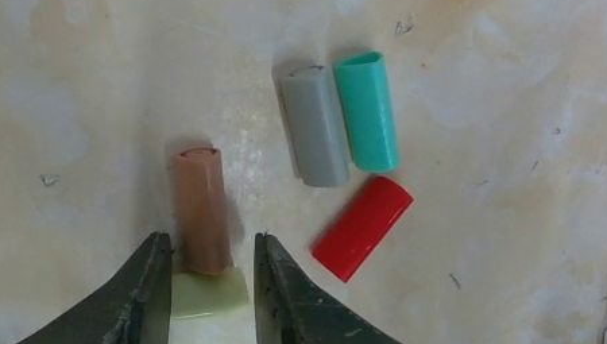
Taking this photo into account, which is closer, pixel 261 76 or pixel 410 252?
pixel 261 76

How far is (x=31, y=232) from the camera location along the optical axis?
0.443 ft

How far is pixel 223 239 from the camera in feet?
0.488

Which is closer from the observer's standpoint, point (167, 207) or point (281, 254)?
point (281, 254)

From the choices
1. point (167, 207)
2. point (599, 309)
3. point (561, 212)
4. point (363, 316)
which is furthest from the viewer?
point (599, 309)

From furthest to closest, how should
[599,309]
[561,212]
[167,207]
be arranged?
[599,309]
[561,212]
[167,207]

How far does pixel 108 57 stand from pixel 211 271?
5.9 cm

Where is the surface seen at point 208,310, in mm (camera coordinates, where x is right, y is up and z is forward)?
(-25, -36, 149)

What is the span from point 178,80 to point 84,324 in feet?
0.240

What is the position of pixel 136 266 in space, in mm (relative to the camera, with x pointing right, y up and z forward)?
(-34, -19, 114)

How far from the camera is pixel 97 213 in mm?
141

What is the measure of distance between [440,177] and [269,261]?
7.8cm

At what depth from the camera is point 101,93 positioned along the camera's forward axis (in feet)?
0.439

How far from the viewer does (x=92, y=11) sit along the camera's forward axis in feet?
0.421

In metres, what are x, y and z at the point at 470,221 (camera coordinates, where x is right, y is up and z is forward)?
(0.050, -0.016, 0.190)

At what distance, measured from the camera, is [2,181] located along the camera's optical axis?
0.423 feet

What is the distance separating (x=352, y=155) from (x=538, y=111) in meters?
0.065

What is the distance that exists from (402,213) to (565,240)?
7.3 cm

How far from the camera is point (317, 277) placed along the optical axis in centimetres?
17.3

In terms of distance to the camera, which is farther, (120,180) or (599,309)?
(599,309)

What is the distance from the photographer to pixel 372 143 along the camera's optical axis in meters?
0.158

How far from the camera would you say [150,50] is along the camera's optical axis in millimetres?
136

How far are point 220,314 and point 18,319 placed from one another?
55 mm
